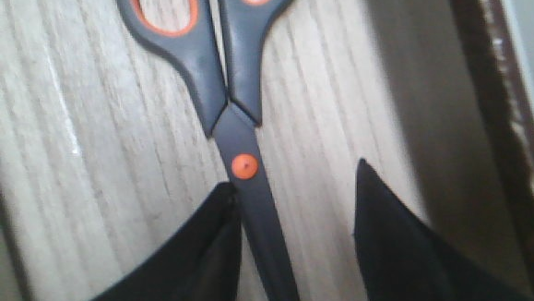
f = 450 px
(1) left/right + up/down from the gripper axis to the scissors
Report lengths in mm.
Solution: 27 left / 6 up
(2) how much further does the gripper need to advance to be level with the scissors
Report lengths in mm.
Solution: 53
